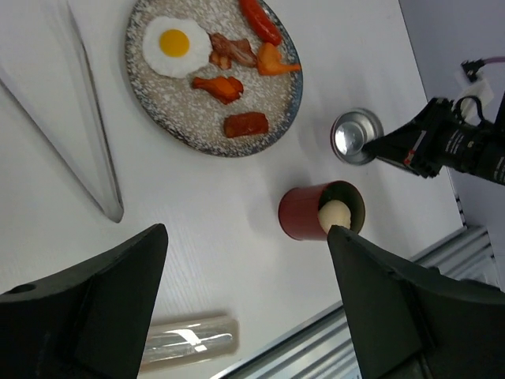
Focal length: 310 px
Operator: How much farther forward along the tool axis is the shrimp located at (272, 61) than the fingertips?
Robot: 380 millimetres
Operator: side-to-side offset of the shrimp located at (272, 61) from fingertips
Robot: right: 29 millimetres
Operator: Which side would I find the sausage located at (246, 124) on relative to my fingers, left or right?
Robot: left
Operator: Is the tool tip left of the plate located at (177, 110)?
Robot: no
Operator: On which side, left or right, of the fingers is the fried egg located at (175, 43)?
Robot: left
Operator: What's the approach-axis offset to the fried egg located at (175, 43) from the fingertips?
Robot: 336 millimetres
